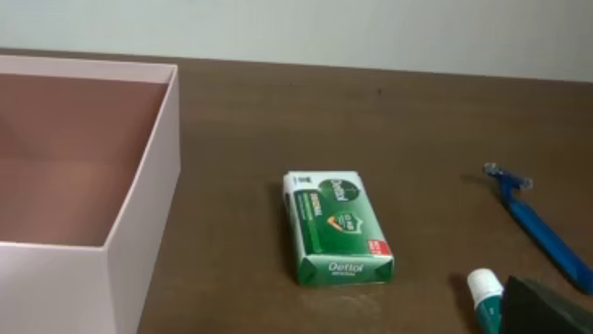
**Measure how far the green soap pack at [342, 248] is from the gripper's fingertips.
a. 5 cm b. 24 cm c. 11 cm**
b

